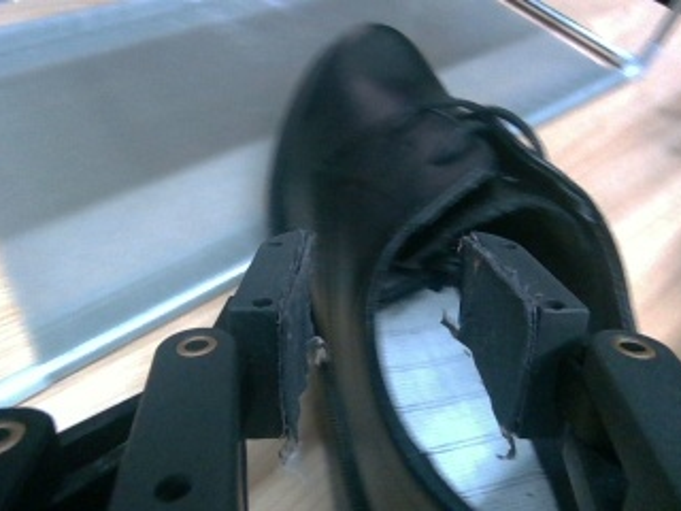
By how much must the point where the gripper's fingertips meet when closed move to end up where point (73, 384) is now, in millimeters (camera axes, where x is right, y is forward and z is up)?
(-122, 79, -47)

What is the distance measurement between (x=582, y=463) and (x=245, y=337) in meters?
0.054

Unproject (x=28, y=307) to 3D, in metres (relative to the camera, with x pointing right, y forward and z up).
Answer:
(-0.139, 0.205, -0.023)

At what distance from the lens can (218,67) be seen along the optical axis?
12.51 inches

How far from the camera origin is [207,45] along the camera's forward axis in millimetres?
332

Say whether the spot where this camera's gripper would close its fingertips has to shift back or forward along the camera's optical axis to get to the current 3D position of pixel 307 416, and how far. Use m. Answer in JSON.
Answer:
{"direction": "forward", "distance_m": 0.079}

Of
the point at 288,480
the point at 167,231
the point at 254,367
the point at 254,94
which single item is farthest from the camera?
the point at 254,94

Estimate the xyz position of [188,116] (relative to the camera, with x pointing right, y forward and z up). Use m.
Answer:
(-0.095, 0.286, 0.087)

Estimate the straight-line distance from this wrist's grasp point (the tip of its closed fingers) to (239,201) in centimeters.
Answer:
15.8

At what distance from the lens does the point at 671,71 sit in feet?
1.220

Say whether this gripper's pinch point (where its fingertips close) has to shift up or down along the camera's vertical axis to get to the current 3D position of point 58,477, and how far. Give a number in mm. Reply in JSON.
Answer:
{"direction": "down", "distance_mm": 21}

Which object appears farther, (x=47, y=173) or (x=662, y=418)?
(x=47, y=173)

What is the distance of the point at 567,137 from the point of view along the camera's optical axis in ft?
1.020

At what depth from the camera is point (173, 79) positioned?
1.004 feet

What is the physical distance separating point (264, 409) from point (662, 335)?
0.761 feet

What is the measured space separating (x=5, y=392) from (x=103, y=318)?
0.044 m

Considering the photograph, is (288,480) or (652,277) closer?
(288,480)

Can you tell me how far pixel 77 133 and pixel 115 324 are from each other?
0.134 metres

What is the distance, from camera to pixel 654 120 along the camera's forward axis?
331 mm

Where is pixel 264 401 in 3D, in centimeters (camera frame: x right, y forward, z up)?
(-1.2, 7.5, -2.4)

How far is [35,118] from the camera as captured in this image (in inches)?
10.72

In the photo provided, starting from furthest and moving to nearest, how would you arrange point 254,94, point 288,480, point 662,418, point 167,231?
point 254,94
point 167,231
point 288,480
point 662,418

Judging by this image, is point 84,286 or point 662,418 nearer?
point 662,418

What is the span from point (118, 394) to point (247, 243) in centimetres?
9.0

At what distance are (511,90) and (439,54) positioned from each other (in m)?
0.063

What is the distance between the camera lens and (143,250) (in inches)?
8.96

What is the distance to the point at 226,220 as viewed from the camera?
9.57 inches
